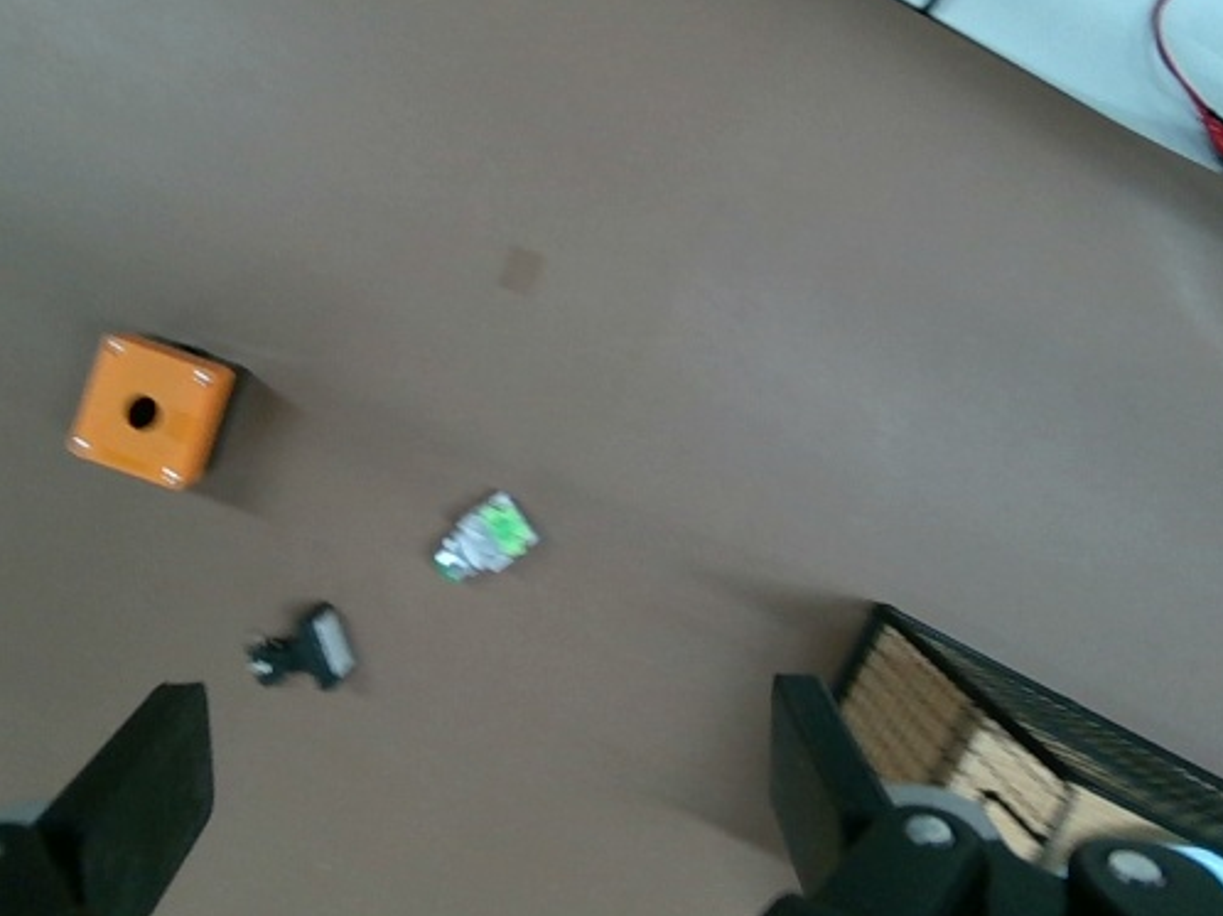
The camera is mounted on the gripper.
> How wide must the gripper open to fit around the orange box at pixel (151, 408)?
0.083m
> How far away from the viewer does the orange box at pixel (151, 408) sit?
0.587m
